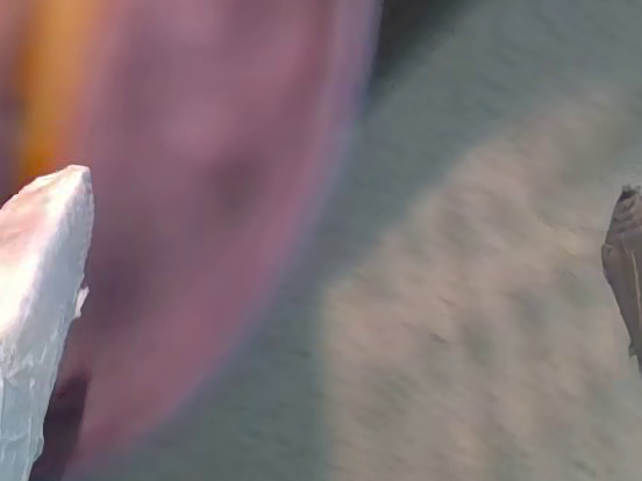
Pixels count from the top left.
From the look of it, point <608, 155> is seven inches from the camera.
The depth of point <499, 451> is eight inches.
Point <461, 72> appears at a camera distance of eight inches.
In camera coordinates, point <399, 219> has a depth of eight inches.
From the look of it, point <440, 299> is eight inches from the camera.
In the real scene, point <499, 451> and point <440, 299> are separated by two inches, point to point.
